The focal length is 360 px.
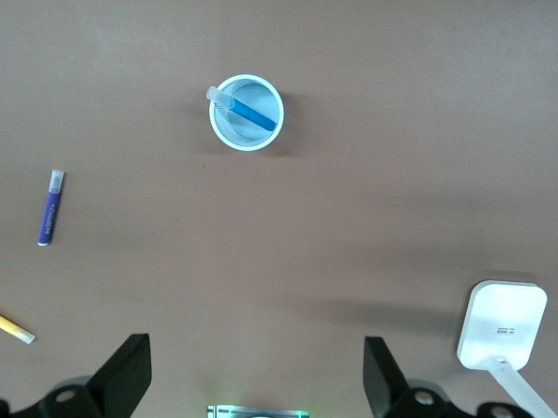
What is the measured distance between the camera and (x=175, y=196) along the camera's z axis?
57.4 centimetres

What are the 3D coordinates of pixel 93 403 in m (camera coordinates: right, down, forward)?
(-0.056, 0.058, 0.108)

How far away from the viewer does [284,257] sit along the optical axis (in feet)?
1.952

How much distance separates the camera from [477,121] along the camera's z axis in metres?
0.522

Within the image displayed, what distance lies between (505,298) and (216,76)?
22.47 inches

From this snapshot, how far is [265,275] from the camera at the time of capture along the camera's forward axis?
0.605m

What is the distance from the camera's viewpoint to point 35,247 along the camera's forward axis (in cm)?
61.0

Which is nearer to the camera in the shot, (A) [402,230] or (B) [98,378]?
(B) [98,378]

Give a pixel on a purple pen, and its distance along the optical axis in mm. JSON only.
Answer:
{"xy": [51, 207], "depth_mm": 580}

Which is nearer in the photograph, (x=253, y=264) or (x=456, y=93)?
(x=456, y=93)

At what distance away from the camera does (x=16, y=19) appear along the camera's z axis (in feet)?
1.679

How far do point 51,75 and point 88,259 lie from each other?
291 millimetres

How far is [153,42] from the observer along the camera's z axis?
51.2cm

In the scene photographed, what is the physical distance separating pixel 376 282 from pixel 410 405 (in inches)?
20.48

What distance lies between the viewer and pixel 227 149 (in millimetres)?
550

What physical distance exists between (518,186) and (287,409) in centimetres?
56.0

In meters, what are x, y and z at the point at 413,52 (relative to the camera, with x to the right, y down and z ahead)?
(0.186, -0.217, 0.501)

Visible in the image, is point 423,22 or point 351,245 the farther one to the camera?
point 351,245
